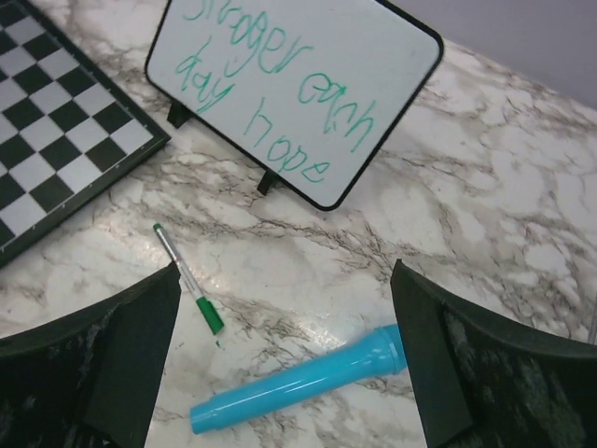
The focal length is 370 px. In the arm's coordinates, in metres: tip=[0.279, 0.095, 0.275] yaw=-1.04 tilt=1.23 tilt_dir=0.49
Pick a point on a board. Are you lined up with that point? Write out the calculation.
Board: at (73, 134)
Going straight down, the gripper lands at: (268, 329)
Error right in the image: about -0.233 m
Error up in the image: about 0.217 m
Image right, in the arm's axes = (cos(yaw), sin(yaw)) = (cos(-1.04), sin(-1.04)) = (0.506, -0.862)
Image up, in the arm's axes = (-sin(yaw), cos(yaw)) = (0.862, 0.506)
Move = error right * image right + error up * image up = -0.233 * (0.506, -0.862) + 0.217 * (0.862, 0.506) = (0.069, 0.311) m
Goal = tip + move = (0.279, 0.095) + (0.069, 0.311) = (0.348, 0.406) m
Length of the move = sqrt(0.069^2 + 0.311^2) = 0.319 m
Lined up (within 0.02 m)? 0.319 >= 0.02, so no
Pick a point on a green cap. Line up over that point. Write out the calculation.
Green cap: at (215, 321)
Going straight down, the gripper lands at: (268, 329)
Error right in the image: about -0.057 m
Error up in the image: about 0.008 m
Image right, in the arm's axes = (cos(yaw), sin(yaw)) = (cos(-1.04), sin(-1.04)) = (0.506, -0.862)
Image up, in the arm's axes = (-sin(yaw), cos(yaw)) = (0.862, 0.506)
Move = error right * image right + error up * image up = -0.057 * (0.506, -0.862) + 0.008 * (0.862, 0.506) = (-0.022, 0.053) m
Goal = tip + move = (0.279, 0.095) + (-0.022, 0.053) = (0.257, 0.148) m
Length of the move = sqrt((-0.022)^2 + 0.053^2) = 0.057 m
Lined up before moving (within 0.02 m)? 0.057 >= 0.02, so no
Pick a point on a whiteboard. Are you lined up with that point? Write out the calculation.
Whiteboard: at (305, 83)
Going straight down, the gripper lands at: (268, 329)
Error right in the image: about 0.031 m
Error up in the image: about 0.245 m
Image right, in the arm's axes = (cos(yaw), sin(yaw)) = (cos(-1.04), sin(-1.04)) = (0.506, -0.862)
Image up, in the arm's axes = (-sin(yaw), cos(yaw)) = (0.862, 0.506)
Move = error right * image right + error up * image up = 0.031 * (0.506, -0.862) + 0.245 * (0.862, 0.506) = (0.227, 0.097) m
Goal = tip + move = (0.279, 0.095) + (0.227, 0.097) = (0.506, 0.192) m
Length of the move = sqrt(0.227^2 + 0.097^2) = 0.247 m
Lined up (within 0.02 m)? 0.247 >= 0.02, so no
